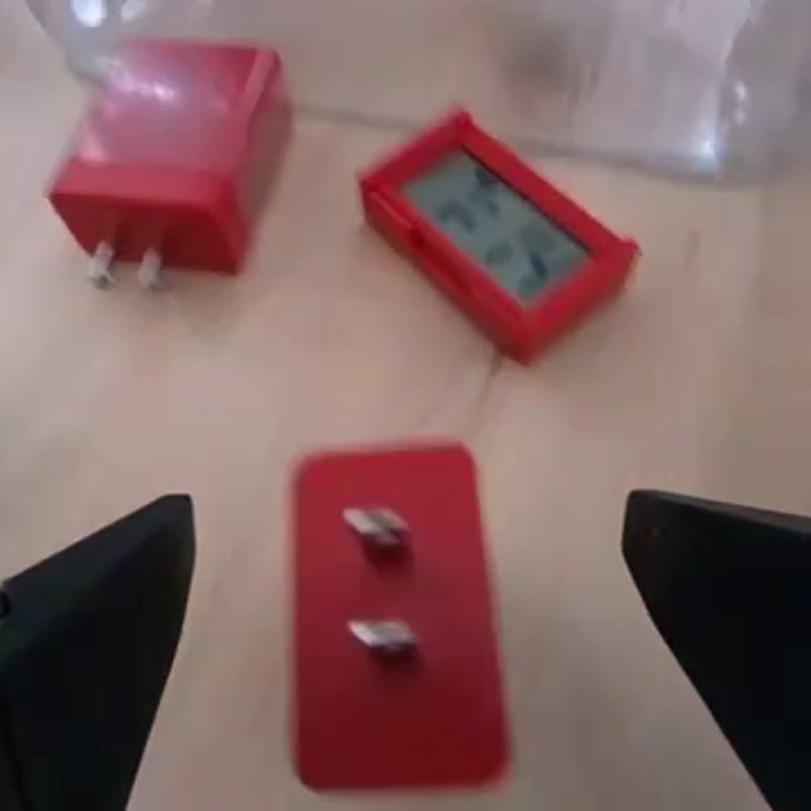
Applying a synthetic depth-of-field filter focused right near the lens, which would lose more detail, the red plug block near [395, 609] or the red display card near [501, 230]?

the red display card

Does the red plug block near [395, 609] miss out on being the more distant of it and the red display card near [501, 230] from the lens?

yes

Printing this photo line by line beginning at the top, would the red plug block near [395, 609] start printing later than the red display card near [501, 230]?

yes

